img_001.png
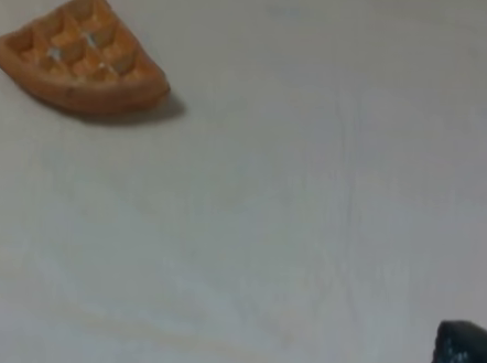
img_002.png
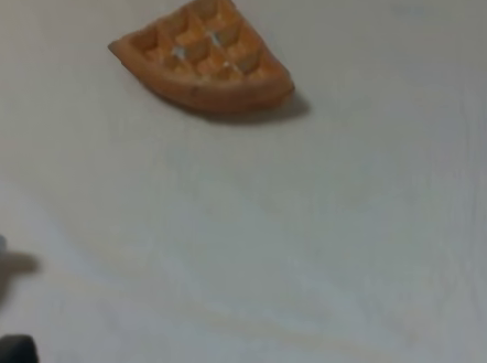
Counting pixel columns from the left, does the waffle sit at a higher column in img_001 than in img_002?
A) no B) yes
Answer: A
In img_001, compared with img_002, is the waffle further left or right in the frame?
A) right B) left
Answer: B
